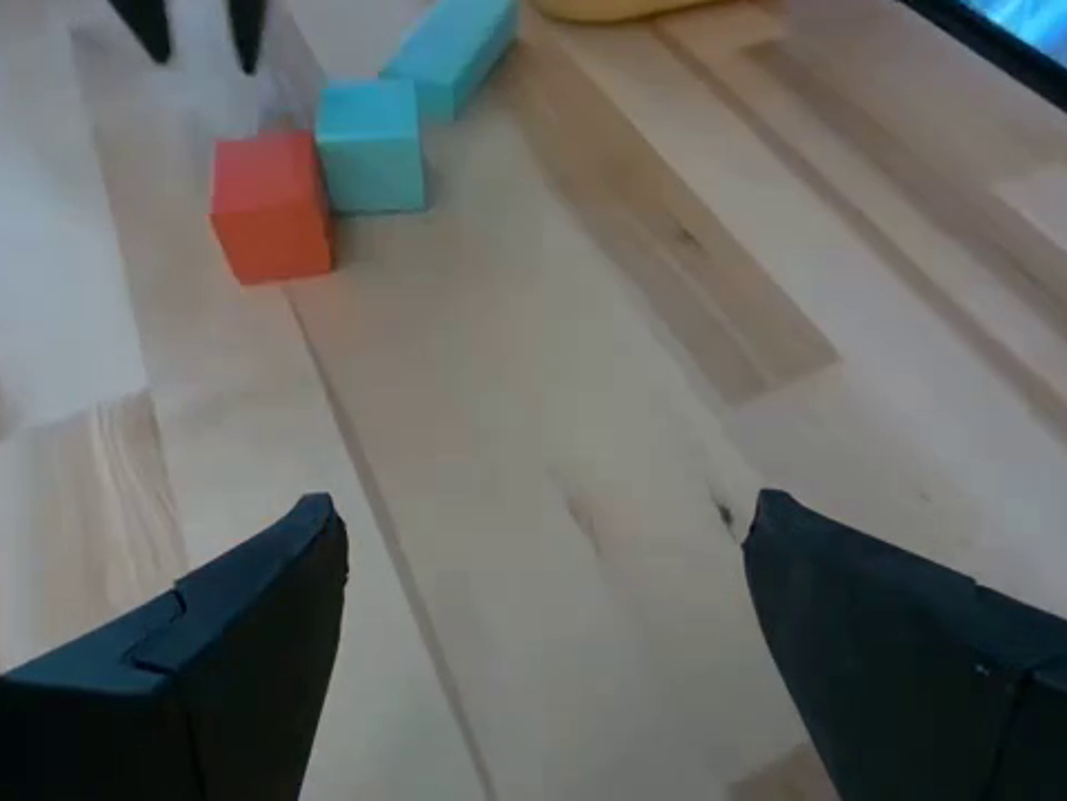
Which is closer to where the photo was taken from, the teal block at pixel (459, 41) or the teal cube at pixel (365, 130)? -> the teal cube
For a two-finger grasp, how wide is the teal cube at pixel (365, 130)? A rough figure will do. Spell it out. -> three centimetres
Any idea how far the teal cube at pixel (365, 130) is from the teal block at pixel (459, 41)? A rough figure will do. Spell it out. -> eight centimetres
